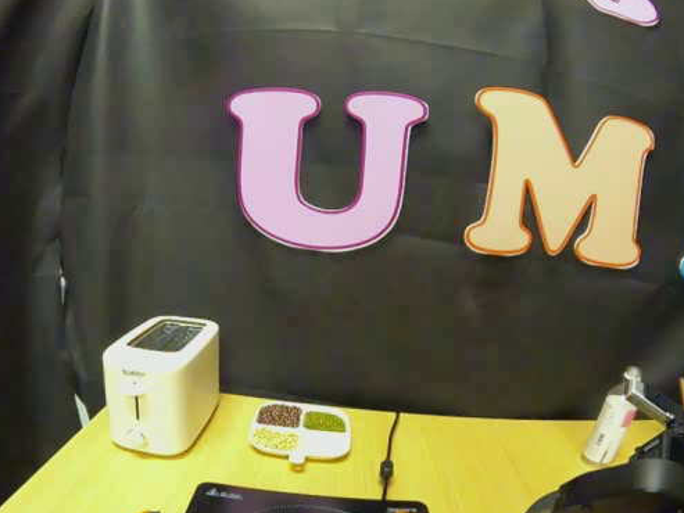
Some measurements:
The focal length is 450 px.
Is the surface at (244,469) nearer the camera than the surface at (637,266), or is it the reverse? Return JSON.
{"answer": "surface at (244,469)"}
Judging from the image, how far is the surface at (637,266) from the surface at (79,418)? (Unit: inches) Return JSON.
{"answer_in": 44.2}
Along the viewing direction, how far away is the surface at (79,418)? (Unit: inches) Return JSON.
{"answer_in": 28.8}
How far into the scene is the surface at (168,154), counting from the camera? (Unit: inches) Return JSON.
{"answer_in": 27.6}
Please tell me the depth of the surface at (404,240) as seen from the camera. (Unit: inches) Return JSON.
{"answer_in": 26.8}
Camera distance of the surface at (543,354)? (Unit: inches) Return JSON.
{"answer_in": 27.8}
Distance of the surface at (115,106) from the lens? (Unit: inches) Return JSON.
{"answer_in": 27.4}
